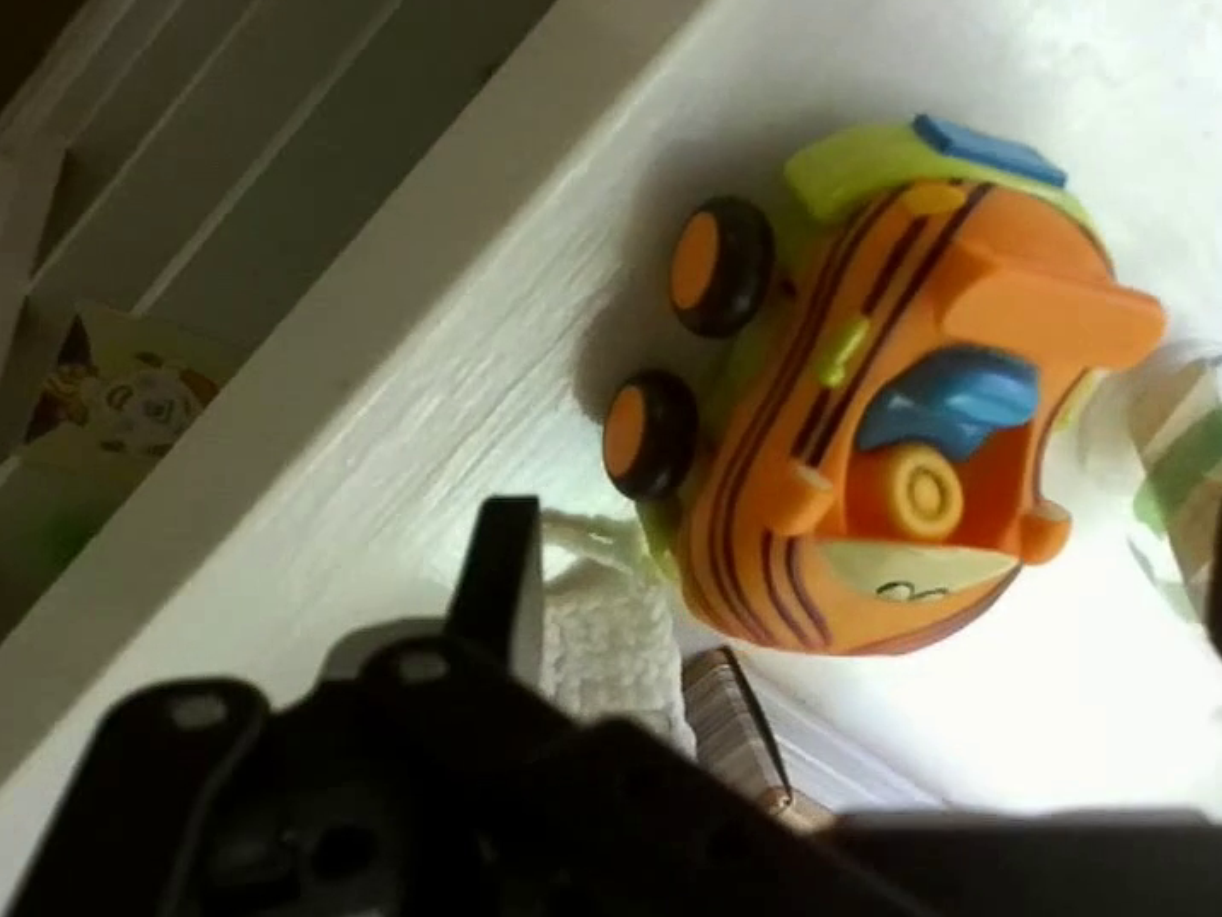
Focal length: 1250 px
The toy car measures 8.6 centimetres across.
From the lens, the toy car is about 23.6 centimetres away.
